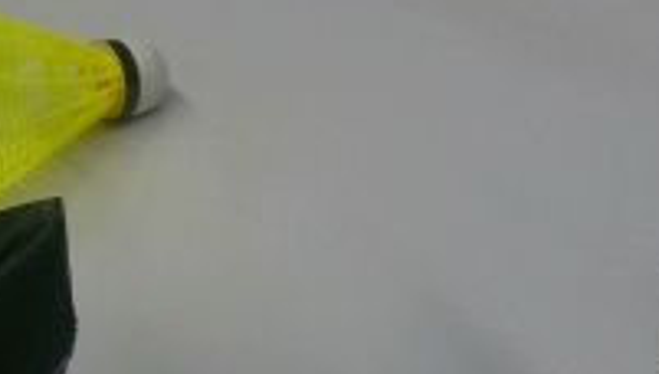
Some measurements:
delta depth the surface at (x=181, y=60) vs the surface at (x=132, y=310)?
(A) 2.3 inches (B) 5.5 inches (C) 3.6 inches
(C) 3.6 inches
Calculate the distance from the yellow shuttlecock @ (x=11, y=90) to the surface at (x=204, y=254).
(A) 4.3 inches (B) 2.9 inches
(B) 2.9 inches
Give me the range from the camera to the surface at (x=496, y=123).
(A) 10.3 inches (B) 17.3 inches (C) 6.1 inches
(A) 10.3 inches
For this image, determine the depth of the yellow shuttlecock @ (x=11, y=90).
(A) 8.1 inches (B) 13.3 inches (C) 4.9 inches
(A) 8.1 inches
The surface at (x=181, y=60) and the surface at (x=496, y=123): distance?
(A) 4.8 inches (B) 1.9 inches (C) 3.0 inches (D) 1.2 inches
(A) 4.8 inches
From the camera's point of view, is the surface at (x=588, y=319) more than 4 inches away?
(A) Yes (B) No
(A) Yes
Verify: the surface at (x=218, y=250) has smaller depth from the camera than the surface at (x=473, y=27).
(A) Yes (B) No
(A) Yes
